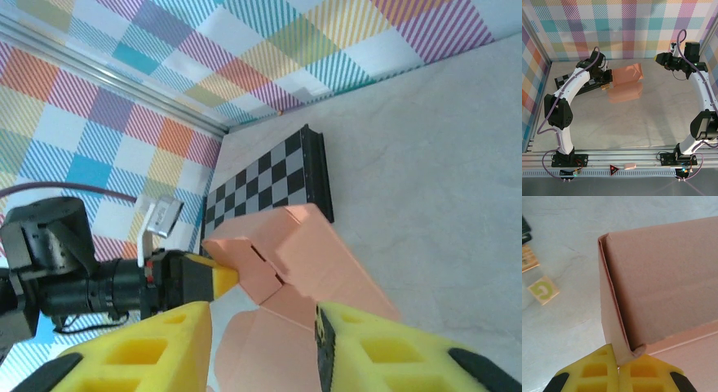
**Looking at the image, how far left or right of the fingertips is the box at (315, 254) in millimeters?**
36 to the right

